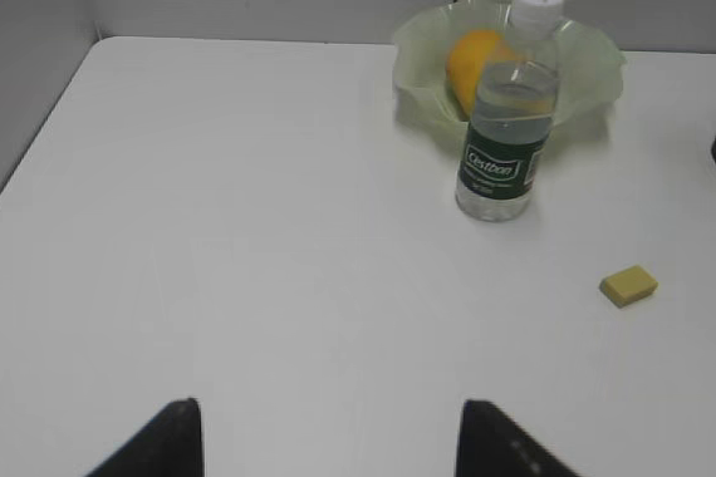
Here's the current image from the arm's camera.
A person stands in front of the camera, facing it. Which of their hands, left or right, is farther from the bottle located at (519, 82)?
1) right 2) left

1) right

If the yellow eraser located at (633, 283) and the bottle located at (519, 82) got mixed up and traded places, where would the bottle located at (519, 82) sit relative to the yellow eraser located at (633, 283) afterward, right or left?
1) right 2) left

1) right

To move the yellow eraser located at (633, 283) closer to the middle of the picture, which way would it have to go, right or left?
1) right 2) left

2) left

